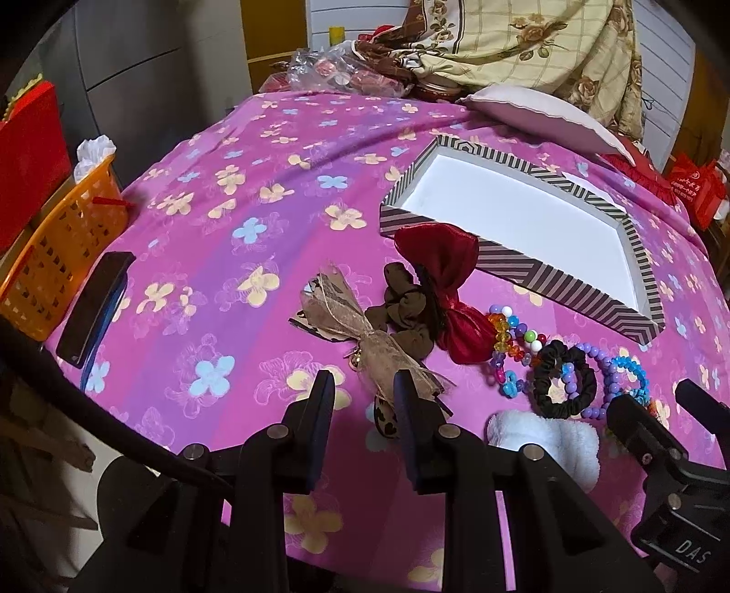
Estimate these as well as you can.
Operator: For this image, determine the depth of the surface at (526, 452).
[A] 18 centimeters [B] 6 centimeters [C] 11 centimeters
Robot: B
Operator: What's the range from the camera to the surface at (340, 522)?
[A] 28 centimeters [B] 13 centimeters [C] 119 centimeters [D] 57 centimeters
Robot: B
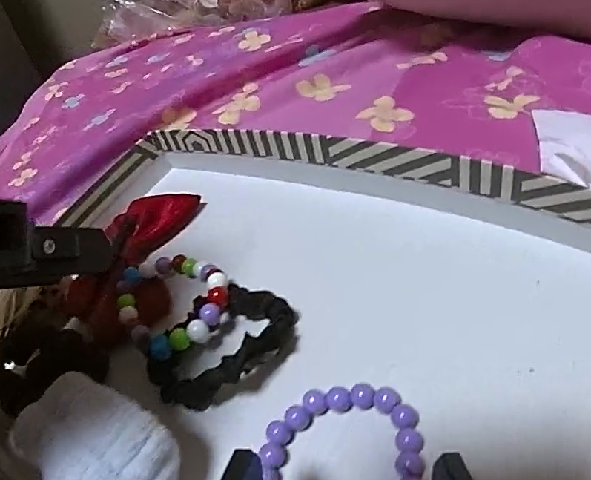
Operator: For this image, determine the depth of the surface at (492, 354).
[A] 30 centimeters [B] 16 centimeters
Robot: B
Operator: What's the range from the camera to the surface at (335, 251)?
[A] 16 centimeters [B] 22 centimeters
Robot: B
